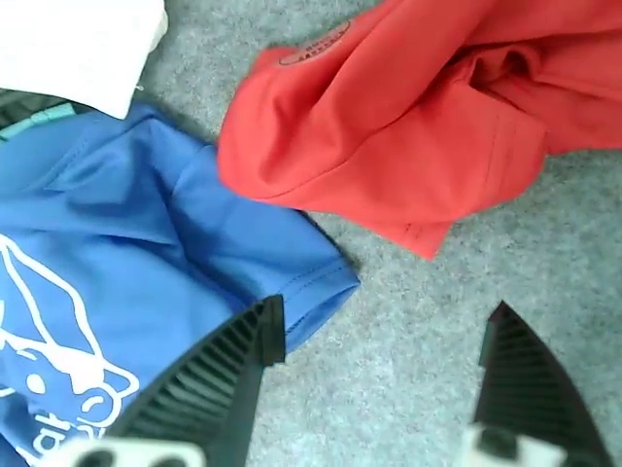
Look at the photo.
<question>Work out how far the blue shirt near (118, 253) is from the red shirt near (408, 127). Measure in metres.</question>
<answer>0.138 metres</answer>
<question>Can you tell how far the blue shirt near (118, 253) is from the camera? Measure in metres.</question>
<answer>0.194 metres</answer>
<question>What's the camera depth reading for the folded white garment near (79, 44)? Measure in metres.</question>
<answer>0.179 metres</answer>
<question>Compare the point at (509, 245) with the red shirt near (408, 127): which one is closer to the camera?</question>
<answer>the red shirt near (408, 127)</answer>
